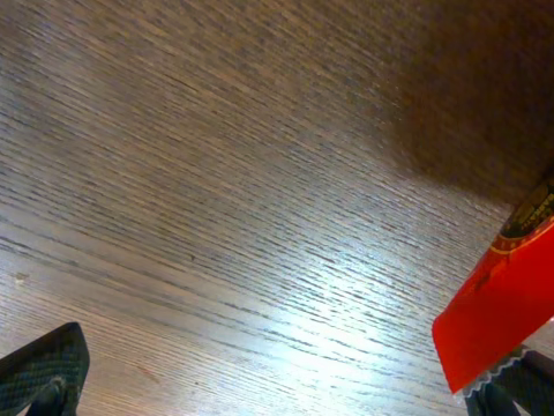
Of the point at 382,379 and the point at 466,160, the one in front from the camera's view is the point at 466,160.
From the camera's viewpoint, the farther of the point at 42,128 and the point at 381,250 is the point at 381,250.
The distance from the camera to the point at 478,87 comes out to 3.9 inches.
